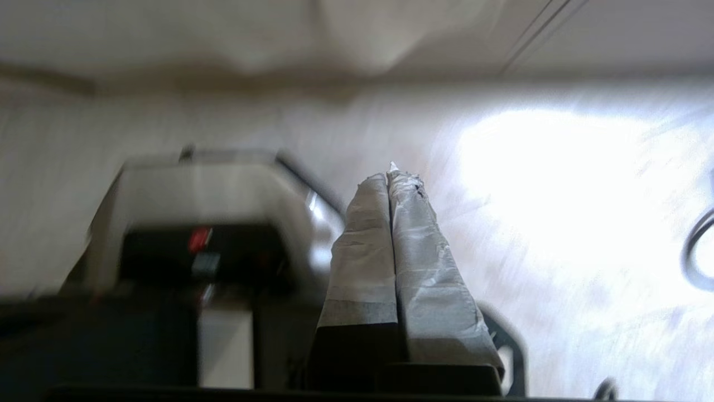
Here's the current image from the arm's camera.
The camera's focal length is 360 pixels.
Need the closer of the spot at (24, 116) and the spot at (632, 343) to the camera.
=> The spot at (632, 343)
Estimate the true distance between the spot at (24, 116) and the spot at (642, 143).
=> About 130.5 cm
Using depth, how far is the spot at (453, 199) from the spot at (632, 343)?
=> About 44.8 cm
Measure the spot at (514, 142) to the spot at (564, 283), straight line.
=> About 29.4 cm
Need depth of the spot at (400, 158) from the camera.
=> About 72.4 cm
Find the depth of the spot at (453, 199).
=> About 71.6 cm
